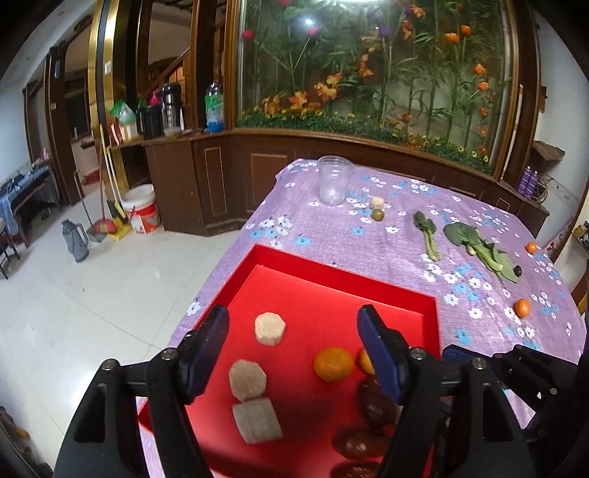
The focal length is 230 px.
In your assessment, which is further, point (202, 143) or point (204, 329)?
point (202, 143)

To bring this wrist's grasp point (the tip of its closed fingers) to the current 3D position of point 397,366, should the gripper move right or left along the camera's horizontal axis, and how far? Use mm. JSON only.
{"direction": "right", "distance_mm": 37}

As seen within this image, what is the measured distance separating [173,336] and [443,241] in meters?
0.472

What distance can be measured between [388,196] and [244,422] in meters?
0.532

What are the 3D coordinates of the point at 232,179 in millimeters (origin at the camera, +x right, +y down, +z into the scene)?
(-411, -460, 1432)

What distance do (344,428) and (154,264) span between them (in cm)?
152.6

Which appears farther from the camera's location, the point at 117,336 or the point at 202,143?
the point at 202,143

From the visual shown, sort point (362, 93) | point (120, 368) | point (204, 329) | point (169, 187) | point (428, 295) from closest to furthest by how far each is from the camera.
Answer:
point (120, 368)
point (204, 329)
point (428, 295)
point (362, 93)
point (169, 187)

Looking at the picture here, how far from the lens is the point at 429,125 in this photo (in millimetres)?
1052

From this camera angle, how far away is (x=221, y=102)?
109.6cm

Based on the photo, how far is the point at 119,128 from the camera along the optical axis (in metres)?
1.140

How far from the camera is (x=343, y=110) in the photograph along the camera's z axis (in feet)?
3.658

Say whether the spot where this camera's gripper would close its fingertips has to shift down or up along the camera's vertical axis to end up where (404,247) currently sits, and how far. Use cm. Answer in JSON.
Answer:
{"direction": "up", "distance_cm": 3.5}

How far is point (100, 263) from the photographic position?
1273 mm

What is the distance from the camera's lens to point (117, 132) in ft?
3.774

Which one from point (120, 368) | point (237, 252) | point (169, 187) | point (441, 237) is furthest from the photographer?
point (169, 187)

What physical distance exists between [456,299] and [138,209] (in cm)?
183.5

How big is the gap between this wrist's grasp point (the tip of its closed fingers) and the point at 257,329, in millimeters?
90

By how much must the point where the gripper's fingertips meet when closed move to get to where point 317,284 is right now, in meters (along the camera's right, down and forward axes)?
(0.029, 0.010, 0.143)

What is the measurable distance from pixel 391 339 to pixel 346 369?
11.3 cm

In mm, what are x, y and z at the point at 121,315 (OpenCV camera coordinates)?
(-996, 390, 984)

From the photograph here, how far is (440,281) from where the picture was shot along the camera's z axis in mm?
295

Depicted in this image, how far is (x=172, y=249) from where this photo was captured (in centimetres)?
143.6

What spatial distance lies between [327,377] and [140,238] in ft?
6.058

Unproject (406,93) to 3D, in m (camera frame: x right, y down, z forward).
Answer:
(0.654, -0.898, 0.965)

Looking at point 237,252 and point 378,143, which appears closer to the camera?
point 237,252

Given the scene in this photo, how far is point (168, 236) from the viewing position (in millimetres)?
1549
